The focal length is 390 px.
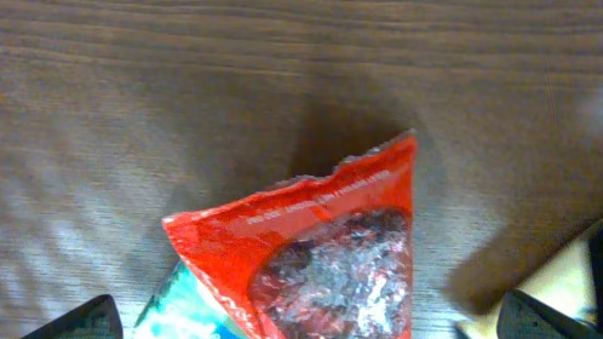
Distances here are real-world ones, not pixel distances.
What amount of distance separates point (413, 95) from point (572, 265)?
0.120 metres

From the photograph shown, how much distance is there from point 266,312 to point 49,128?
142 millimetres

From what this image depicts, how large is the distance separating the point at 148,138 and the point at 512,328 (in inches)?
6.73

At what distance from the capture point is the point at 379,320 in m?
0.179

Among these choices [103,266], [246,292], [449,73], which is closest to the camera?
[246,292]

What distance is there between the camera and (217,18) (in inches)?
6.72

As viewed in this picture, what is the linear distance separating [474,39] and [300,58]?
0.242 ft

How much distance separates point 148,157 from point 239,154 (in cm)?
4.6

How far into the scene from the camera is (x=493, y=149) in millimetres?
180

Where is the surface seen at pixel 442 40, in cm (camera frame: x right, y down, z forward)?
(6.0, -5.4, 16.5)

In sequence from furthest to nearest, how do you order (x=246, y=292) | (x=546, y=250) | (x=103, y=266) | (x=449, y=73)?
(x=103, y=266), (x=546, y=250), (x=449, y=73), (x=246, y=292)

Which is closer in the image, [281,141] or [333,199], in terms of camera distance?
[333,199]

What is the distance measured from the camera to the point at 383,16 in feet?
0.538

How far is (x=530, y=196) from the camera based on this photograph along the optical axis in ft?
0.613

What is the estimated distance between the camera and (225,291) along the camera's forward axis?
5.82 inches

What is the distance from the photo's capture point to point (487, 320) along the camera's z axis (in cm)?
21.6

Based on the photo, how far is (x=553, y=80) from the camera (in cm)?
16.6

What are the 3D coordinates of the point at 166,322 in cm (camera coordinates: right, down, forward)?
(-6.9, 7.8, 20.1)

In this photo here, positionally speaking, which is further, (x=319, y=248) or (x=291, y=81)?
(x=291, y=81)

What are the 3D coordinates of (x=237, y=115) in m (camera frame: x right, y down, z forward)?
(-0.030, -0.025, 0.186)

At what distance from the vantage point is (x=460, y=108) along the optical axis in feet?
0.573

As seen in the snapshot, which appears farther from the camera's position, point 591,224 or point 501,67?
point 591,224

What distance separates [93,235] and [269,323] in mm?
124
